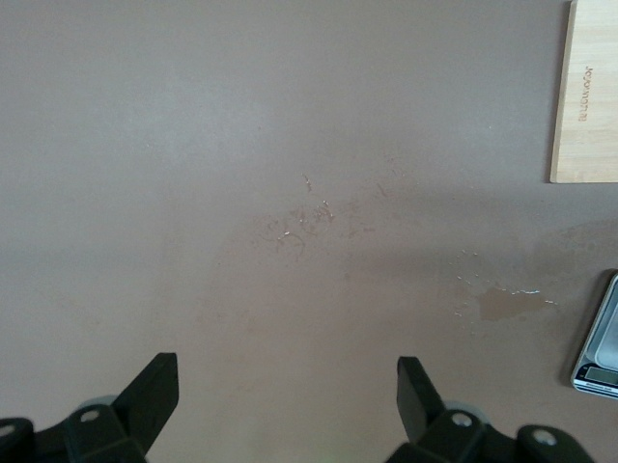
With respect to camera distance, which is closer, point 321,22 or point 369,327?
point 321,22

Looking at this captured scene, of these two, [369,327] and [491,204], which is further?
[369,327]

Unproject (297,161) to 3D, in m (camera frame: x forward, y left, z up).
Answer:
(0.548, 0.021, 0.108)

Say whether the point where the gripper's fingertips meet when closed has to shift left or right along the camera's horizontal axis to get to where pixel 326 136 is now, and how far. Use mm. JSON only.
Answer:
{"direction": "right", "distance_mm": 32}

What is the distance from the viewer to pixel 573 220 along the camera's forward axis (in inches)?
21.75

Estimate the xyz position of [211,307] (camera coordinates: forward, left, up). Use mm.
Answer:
(598, 160, -114)

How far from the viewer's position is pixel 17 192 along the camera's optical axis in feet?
1.868

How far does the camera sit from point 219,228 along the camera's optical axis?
1.875 feet

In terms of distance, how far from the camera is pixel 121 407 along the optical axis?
0.115 meters

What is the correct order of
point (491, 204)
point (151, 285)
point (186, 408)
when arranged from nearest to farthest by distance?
point (491, 204) < point (151, 285) < point (186, 408)

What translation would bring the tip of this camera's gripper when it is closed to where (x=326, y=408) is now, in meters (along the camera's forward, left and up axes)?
(0.464, -0.035, -0.229)

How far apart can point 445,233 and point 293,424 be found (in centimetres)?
40.8

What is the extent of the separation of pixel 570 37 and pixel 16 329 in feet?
3.096

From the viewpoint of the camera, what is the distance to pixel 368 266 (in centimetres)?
57.6

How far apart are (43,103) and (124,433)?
61.3cm

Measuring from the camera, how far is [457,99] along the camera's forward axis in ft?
1.719

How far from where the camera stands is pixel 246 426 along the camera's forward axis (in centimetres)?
64.0

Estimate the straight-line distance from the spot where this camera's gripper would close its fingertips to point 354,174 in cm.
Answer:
42.0

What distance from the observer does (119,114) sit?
0.541 meters

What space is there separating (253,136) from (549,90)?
42.1 cm

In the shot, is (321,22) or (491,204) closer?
(321,22)

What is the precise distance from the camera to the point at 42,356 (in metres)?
0.625

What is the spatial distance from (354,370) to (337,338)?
0.213 feet

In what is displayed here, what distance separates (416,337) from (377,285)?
0.355 ft

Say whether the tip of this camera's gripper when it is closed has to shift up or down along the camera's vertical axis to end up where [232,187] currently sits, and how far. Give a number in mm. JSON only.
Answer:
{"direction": "up", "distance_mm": 134}

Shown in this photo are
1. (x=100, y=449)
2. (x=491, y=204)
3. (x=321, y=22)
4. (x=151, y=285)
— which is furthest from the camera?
(x=151, y=285)

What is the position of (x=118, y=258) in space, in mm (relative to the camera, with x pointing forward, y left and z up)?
(586, 305, -35)
